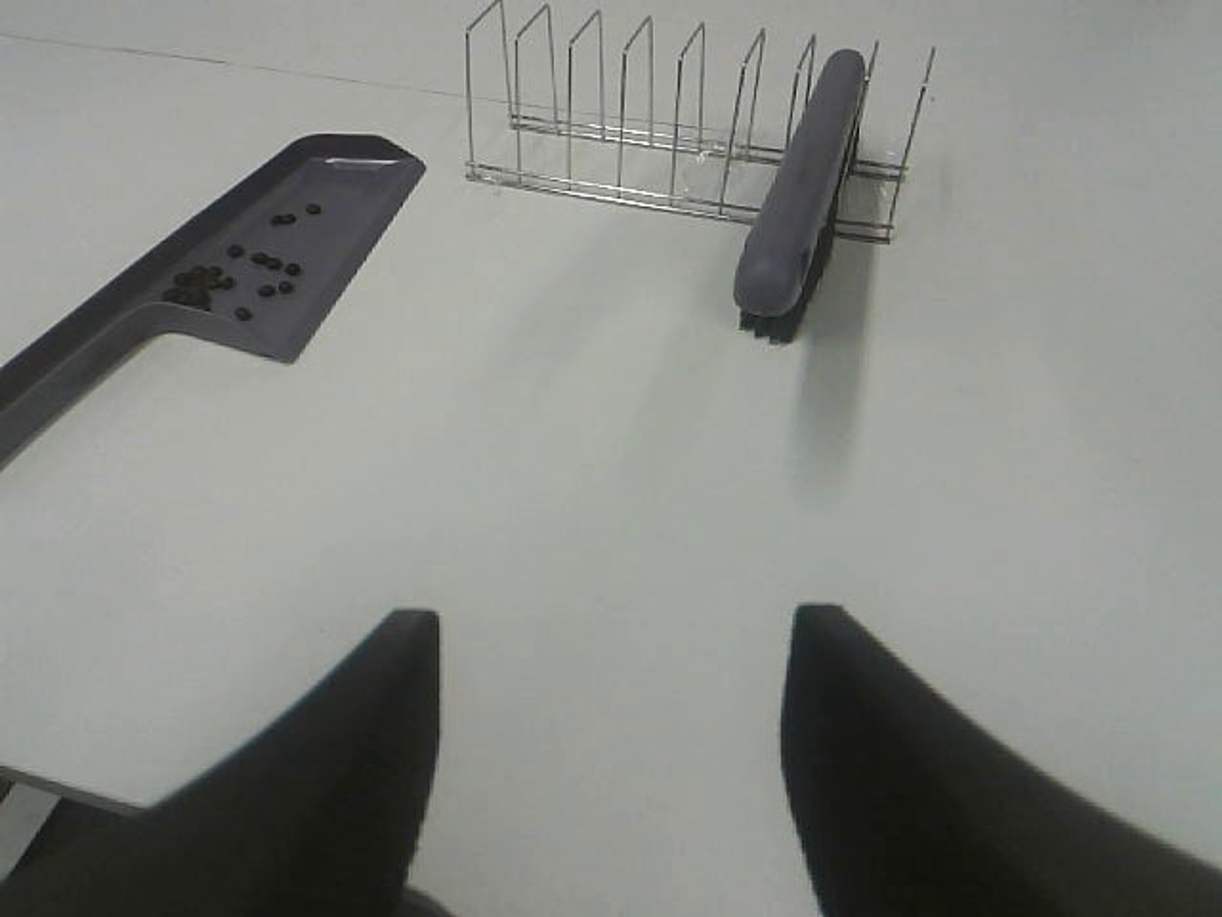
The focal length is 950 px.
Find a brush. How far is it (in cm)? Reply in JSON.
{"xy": [799, 182], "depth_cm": 45.5}
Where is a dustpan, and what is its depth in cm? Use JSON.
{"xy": [212, 266], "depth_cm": 59.0}
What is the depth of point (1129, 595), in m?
0.438
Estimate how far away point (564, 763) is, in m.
0.378
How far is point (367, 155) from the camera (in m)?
0.687
